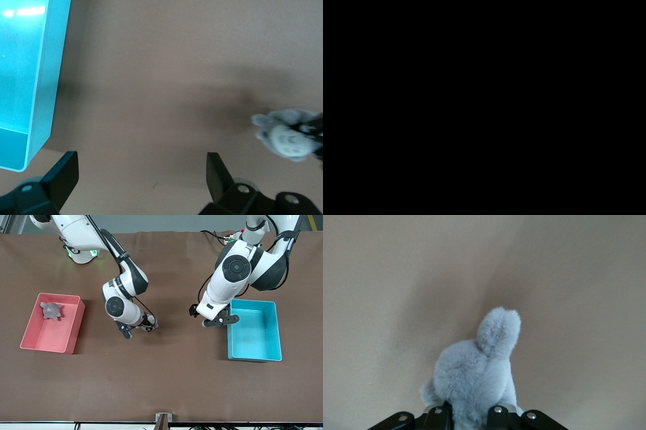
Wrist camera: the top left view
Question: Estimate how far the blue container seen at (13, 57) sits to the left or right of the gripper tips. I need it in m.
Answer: 0.265 to the left

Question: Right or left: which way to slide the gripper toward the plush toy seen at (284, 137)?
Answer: right

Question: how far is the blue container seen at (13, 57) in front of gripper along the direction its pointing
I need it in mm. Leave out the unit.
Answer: 262

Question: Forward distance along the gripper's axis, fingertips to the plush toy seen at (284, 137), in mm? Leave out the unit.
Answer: 145

